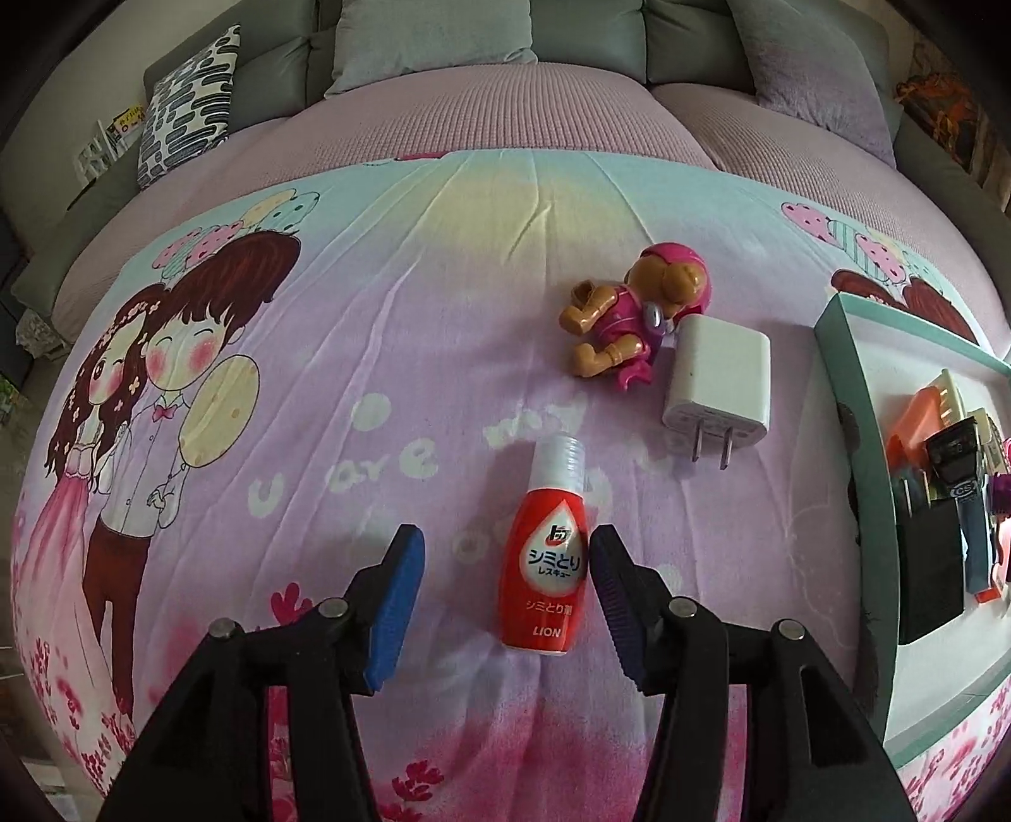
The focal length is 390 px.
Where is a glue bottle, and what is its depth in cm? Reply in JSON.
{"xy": [542, 583], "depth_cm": 11.0}
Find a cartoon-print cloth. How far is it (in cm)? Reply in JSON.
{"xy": [339, 358], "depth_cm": 17.1}
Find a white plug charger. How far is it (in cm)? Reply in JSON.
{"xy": [718, 403], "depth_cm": 12.3}
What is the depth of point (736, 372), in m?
0.126
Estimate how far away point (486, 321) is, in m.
0.173
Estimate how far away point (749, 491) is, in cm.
13.0
